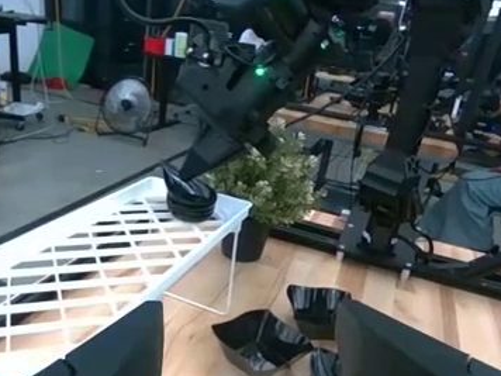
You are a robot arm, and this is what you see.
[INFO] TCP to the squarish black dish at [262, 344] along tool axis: 34cm
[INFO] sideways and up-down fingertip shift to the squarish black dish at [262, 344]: 4cm to the right / 22cm down
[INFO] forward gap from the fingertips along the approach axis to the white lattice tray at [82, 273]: 24cm
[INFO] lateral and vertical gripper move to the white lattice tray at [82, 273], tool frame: 11cm to the left / 9cm down
